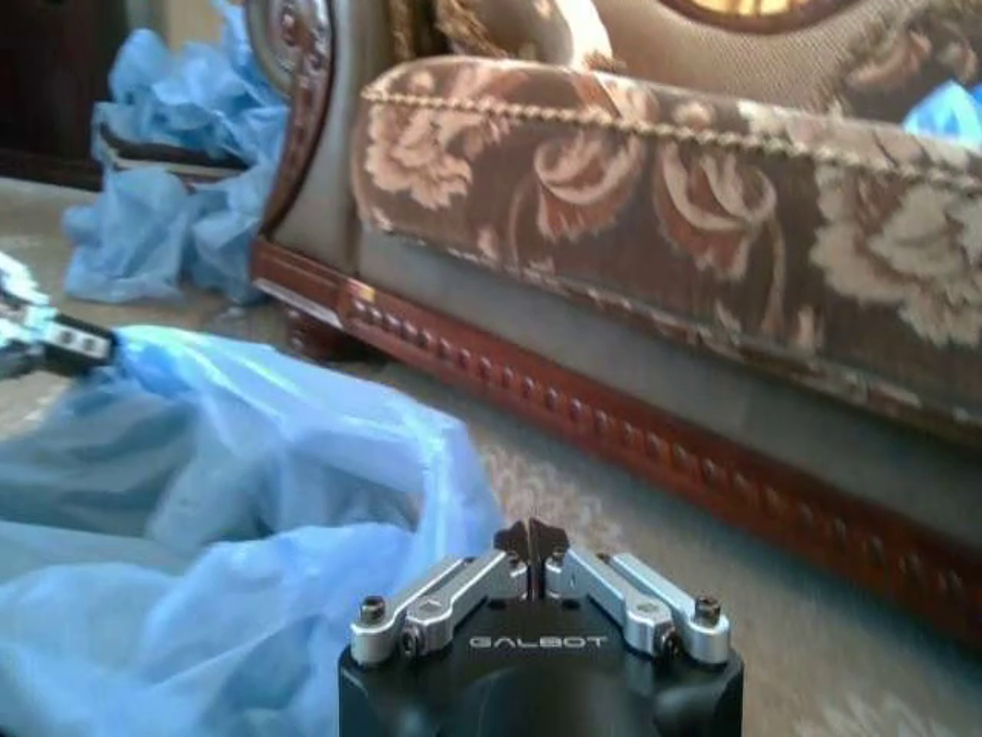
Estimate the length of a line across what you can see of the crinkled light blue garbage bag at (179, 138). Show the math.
Physical span: about 59.5 cm
Endpoints: (154, 297), (195, 43)
Span in the image = sqrt((195 - 154)^2 + (297 - 43)^2) = 257 px
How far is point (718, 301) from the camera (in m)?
0.567
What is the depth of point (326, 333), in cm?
102.5
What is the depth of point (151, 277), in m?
1.004
